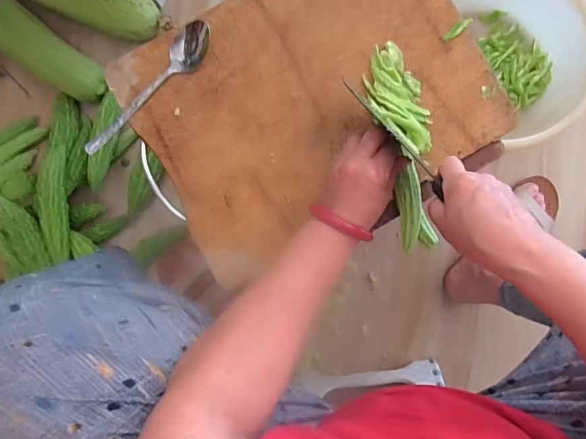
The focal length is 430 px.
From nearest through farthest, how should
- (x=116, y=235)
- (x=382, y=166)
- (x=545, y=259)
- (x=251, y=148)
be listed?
1. (x=545, y=259)
2. (x=382, y=166)
3. (x=251, y=148)
4. (x=116, y=235)

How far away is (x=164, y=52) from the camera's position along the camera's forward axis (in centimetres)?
50.8

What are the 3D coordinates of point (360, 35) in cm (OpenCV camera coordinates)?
(7.9, -21.4, 48.7)

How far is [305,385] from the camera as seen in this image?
683mm

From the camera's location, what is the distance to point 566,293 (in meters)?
0.30

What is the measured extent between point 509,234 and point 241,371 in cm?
23.1

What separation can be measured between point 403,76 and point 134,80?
0.31m

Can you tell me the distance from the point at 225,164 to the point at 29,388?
27.7cm

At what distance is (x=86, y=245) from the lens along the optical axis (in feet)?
2.34

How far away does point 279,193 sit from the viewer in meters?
0.50

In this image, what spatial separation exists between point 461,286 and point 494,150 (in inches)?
10.53

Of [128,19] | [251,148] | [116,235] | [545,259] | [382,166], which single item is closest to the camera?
[545,259]

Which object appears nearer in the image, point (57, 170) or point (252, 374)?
point (252, 374)

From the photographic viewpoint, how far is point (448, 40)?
47.4 cm

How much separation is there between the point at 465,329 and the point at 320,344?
246 mm

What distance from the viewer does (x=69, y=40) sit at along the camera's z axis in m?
0.73

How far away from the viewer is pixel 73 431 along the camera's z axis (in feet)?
1.04

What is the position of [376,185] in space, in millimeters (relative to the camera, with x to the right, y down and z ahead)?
(82, -34, 414)

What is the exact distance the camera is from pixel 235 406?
0.32 meters

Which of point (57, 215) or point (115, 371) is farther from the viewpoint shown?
point (57, 215)

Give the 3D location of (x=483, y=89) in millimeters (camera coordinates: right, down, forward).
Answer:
(220, -150, 473)

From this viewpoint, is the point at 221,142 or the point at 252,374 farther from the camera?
the point at 221,142

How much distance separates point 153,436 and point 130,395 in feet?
0.17
